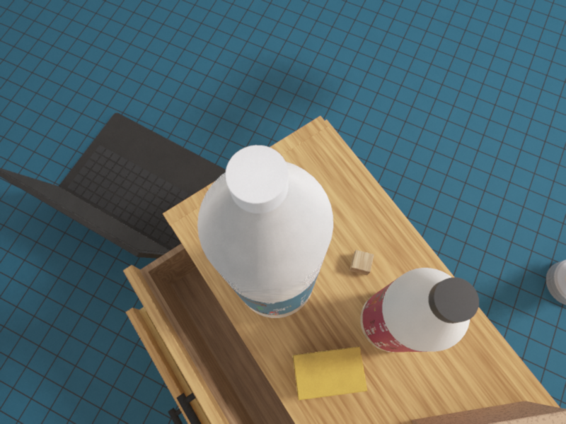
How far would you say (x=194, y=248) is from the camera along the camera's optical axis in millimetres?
519

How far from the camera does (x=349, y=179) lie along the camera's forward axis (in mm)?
543

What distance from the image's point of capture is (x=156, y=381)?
79.8 centimetres

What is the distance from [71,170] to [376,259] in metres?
0.69

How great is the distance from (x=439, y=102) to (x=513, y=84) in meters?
0.17

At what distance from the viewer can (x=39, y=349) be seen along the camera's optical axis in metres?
0.82

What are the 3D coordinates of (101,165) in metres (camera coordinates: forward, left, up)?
(0.918, 0.379, 0.098)

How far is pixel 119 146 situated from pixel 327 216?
76.6 centimetres

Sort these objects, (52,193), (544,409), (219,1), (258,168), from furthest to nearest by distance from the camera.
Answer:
(219,1)
(52,193)
(544,409)
(258,168)

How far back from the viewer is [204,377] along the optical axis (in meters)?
0.52

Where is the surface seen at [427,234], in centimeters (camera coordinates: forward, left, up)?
(87.5, -28.8, -4.6)

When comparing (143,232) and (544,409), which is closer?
(544,409)

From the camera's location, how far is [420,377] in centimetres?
47.2

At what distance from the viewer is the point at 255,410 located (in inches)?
24.08

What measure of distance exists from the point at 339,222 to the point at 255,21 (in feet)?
2.31

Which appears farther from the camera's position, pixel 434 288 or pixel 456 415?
pixel 456 415

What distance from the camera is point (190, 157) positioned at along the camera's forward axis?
921 millimetres
